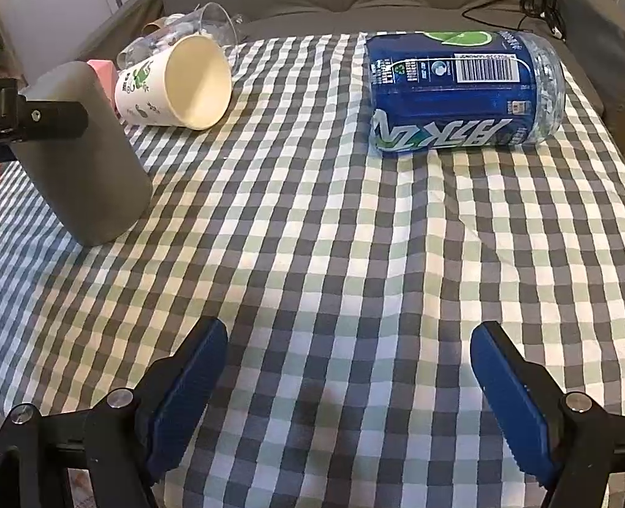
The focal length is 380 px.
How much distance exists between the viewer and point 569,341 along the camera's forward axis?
0.135 metres

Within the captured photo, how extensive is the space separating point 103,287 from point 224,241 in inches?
3.21

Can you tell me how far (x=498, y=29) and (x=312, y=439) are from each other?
0.926 meters

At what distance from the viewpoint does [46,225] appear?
9.84 inches

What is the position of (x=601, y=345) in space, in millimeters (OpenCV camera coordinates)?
(126, 44, 129)

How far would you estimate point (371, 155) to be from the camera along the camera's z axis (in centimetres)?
22.0

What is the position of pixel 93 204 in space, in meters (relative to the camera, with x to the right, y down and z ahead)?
(-0.133, -0.027, 0.201)

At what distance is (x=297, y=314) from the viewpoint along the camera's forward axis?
0.171 m

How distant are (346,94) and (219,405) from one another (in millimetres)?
225

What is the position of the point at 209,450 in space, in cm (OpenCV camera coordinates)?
(-4.5, 8.2, 14.0)

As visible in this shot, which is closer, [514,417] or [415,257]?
[514,417]

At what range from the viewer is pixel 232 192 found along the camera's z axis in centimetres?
22.6

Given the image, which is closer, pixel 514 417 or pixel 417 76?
pixel 514 417

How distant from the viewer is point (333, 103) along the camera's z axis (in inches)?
10.30

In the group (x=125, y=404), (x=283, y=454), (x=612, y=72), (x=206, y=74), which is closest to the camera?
(x=125, y=404)

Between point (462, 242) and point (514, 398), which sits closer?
point (514, 398)

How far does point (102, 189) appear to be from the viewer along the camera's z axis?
199 millimetres

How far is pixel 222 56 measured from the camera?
266mm

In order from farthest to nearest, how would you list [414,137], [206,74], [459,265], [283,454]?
[206,74] → [414,137] → [459,265] → [283,454]

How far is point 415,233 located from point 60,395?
210 mm

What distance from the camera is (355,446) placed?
132 millimetres

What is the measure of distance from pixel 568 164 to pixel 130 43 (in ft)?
3.821

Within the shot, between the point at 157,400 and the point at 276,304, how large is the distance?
0.102 meters
